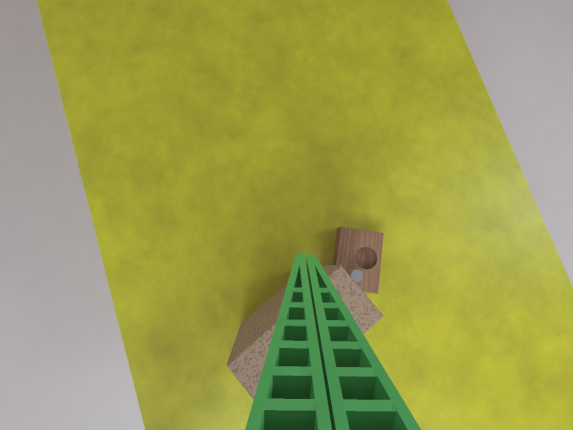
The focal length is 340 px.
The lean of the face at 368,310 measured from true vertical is 90°.
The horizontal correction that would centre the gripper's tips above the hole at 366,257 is 0.134 m.
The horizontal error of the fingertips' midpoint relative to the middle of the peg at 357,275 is 0.112 m.
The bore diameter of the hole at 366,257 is 0.032 m.
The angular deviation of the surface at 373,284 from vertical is 90°.
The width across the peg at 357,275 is 0.016 m.
